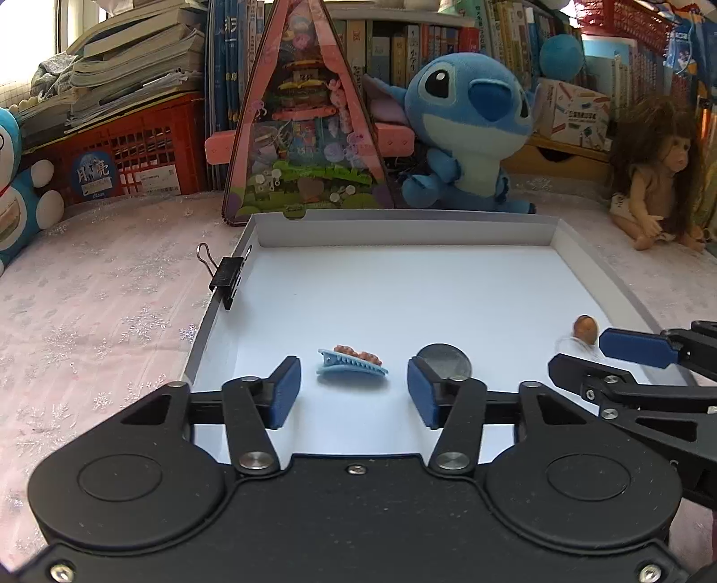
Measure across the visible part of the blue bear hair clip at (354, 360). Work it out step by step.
True size ≈ 3.2 cm
Edge pixels: (323, 359), (380, 361)
Apparent size = √((380 - 323)² + (361 - 359)²) = 57 px
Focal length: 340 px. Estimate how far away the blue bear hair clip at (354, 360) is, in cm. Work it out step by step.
Distance from the camera = focal length × true size / apparent size = 340 × 3.2 / 57 = 19.1 cm
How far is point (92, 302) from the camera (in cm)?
22.5
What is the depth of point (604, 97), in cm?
35.8
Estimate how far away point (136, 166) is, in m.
0.369
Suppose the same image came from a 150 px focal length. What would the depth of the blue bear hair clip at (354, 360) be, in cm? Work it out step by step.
Distance from the camera = focal length × true size / apparent size = 150 × 3.2 / 57 = 8.4 cm
